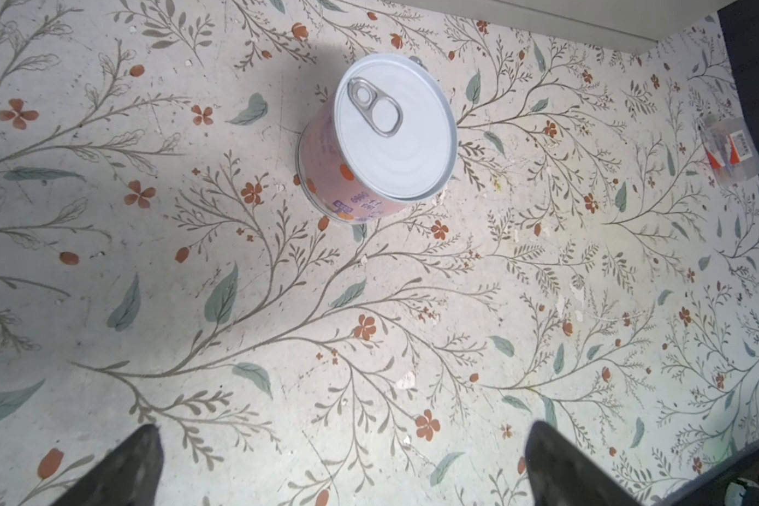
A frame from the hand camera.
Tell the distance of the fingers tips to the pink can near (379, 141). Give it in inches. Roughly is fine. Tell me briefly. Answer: It's 5 inches.
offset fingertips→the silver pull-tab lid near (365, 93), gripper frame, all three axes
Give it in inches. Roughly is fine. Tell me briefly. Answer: Go 1 inch to the right, 3 inches up and 5 inches forward.
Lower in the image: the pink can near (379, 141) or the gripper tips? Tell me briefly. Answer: In the image, the gripper tips appear lower than the pink can near (379, 141).
